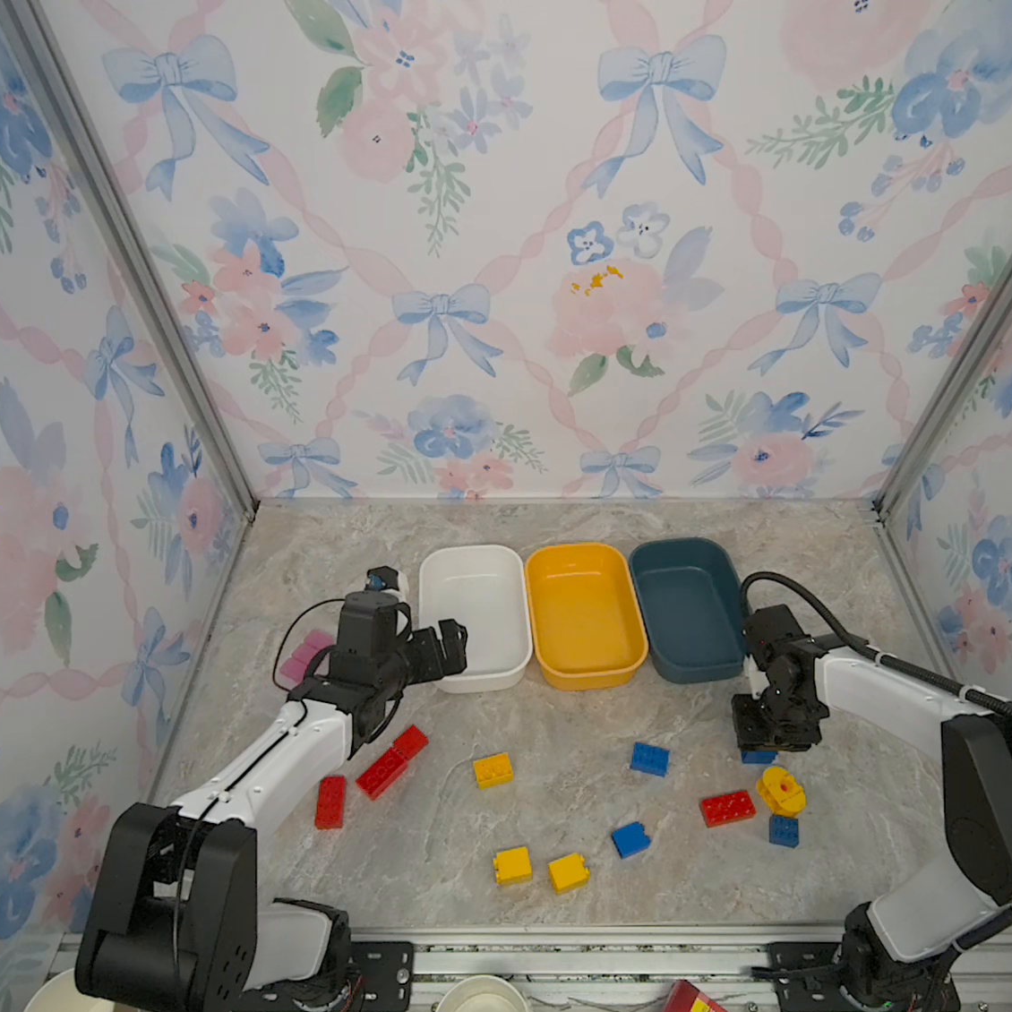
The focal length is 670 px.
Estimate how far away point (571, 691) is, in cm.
98.6
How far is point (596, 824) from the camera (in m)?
0.867
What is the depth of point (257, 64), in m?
0.758
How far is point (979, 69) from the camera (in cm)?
75.8
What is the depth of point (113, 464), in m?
0.879
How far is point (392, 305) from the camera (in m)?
0.977
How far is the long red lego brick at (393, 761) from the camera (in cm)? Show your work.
True size ~ 11.3 cm
Opposite edges: (363, 791), (423, 731)
Size in pixels = sqrt((423 - 363)**2 + (791 - 731)**2) = 85 px
Depth = focal length * true size / size in pixels = 670 * 11.3 / 85 = 89.1 cm
